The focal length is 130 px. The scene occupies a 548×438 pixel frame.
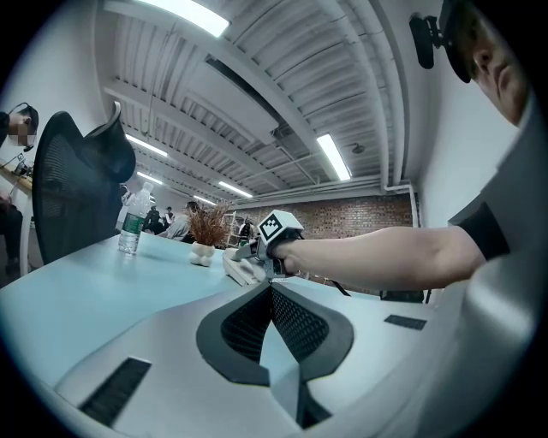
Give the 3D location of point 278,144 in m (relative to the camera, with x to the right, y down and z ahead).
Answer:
(0.080, -1.409, 2.240)

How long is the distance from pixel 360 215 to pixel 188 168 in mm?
5772

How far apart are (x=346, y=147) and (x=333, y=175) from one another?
0.898 meters

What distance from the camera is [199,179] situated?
4.836 m

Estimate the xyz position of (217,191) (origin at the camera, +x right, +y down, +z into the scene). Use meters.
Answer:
(-2.620, -1.254, 5.549)

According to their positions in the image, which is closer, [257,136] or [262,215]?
[257,136]

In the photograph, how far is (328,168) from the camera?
2.912m

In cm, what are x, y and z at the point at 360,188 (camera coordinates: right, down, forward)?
(227.4, -79.1, 299.1)

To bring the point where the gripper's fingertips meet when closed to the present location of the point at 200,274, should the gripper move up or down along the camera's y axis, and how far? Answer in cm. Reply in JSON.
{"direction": "down", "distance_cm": 12.7}

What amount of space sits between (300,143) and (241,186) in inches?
123.73

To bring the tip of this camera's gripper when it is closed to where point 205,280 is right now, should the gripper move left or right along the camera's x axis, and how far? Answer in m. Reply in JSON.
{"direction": "left", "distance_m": 0.210}

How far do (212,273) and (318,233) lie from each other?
11.782 feet

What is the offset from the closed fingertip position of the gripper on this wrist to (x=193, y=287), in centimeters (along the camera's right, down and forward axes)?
(-20.1, 11.4, 15.0)

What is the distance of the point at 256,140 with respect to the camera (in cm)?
260.9

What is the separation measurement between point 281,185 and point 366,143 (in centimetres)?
281.5

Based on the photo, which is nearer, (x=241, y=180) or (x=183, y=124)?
(x=183, y=124)

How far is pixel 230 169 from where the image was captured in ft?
13.199

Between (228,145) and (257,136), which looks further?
(228,145)

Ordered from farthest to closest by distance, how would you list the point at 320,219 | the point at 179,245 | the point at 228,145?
the point at 320,219 → the point at 228,145 → the point at 179,245

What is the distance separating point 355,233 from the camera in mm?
3009

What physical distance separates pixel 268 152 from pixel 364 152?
2.207 metres

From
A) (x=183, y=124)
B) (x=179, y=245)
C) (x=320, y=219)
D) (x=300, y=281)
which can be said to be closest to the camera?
(x=300, y=281)

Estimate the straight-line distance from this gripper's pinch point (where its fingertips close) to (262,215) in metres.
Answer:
5.281

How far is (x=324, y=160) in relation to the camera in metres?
2.665

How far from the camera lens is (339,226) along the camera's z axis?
10.918 feet

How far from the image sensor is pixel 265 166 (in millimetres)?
3603

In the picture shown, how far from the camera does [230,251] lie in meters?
0.441
